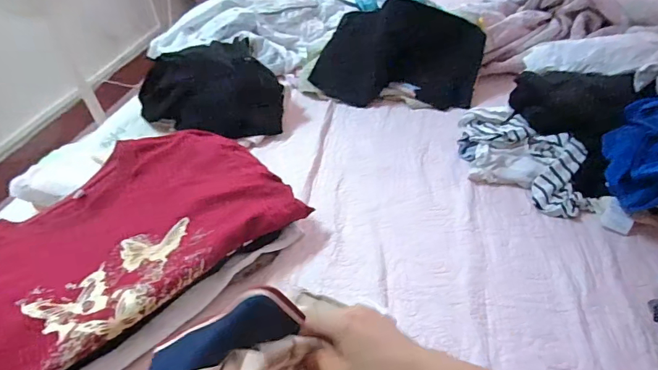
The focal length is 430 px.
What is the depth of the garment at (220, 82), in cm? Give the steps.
Endpoints: (139, 89), (283, 89)
Actual span ~ 26.2 cm
Span in the image = 283 - 139 = 144 px
Depth = focal length * actual span / span in the image = 430 * 26.2 / 144 = 78.2 cm
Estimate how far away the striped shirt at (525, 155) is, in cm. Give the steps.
Endpoints: (457, 141), (594, 205)
Actual span ~ 24.9 cm
Span in the image = sqrt((594 - 457)**2 + (205 - 141)**2) = 151 px
Depth = focal length * actual span / span in the image = 430 * 24.9 / 151 = 70.9 cm
